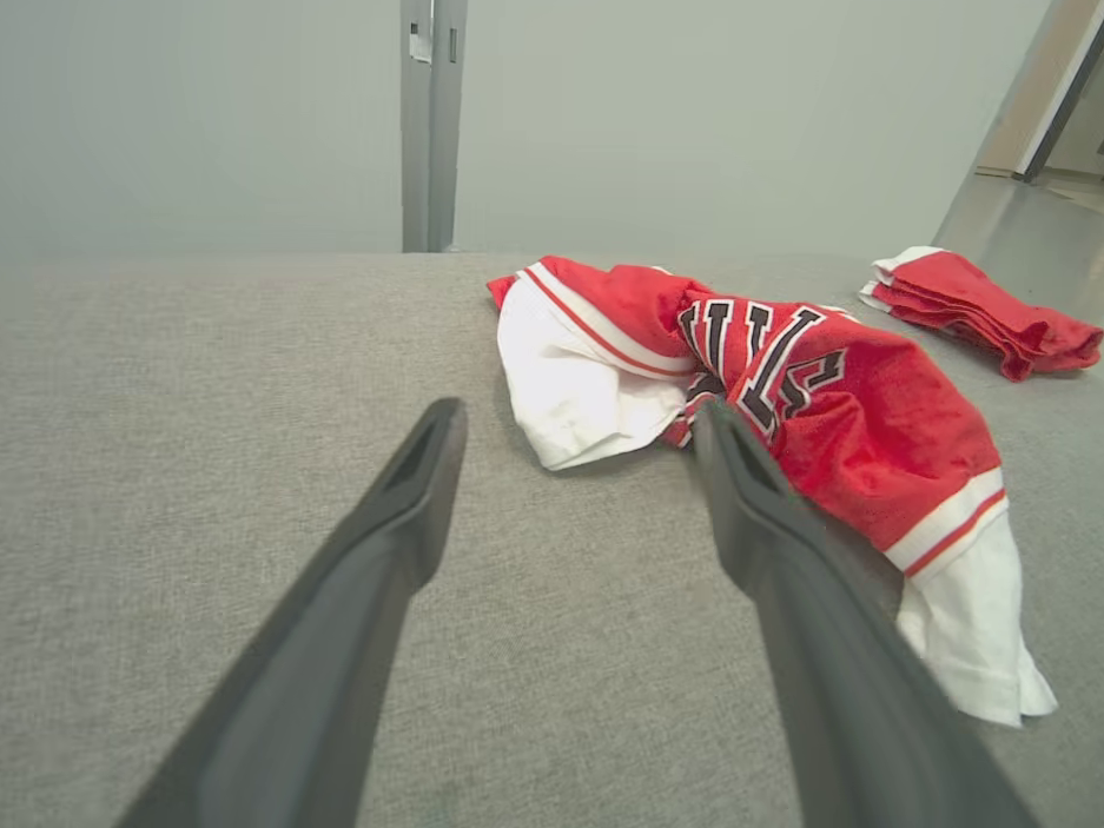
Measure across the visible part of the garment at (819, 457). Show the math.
True size ≈ 25.4 cm
Edges: (510, 277), (1020, 574)
Size in pixels = √((1020 − 510)² + (574 − 277)²) = 590 px
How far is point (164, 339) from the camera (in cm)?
29.4
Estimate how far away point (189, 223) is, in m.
0.62
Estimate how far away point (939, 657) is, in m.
0.21
